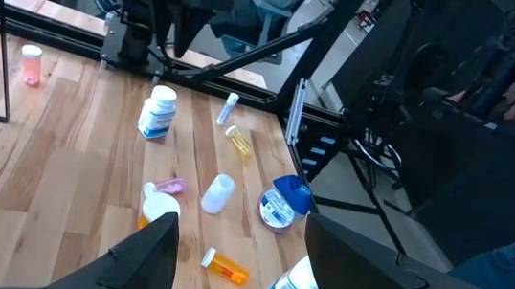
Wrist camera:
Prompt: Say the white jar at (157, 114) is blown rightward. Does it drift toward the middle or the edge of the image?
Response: the middle

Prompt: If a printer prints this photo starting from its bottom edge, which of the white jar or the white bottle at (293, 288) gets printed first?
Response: the white bottle

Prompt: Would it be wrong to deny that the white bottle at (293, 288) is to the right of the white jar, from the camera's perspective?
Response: yes

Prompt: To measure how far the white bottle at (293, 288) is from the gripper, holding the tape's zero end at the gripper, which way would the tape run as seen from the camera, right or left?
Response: right

